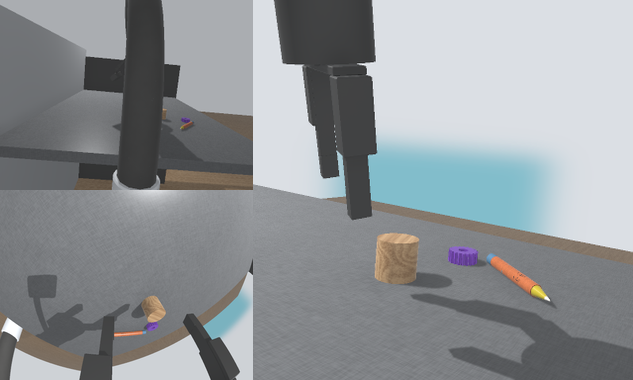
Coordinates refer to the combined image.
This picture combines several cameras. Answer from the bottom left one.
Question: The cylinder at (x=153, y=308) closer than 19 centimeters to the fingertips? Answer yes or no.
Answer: Yes

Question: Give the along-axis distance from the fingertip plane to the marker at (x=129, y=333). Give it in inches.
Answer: About 5.2 inches along the axis.

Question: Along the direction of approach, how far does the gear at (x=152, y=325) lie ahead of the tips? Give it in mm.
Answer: The gear at (x=152, y=325): 134 millimeters.

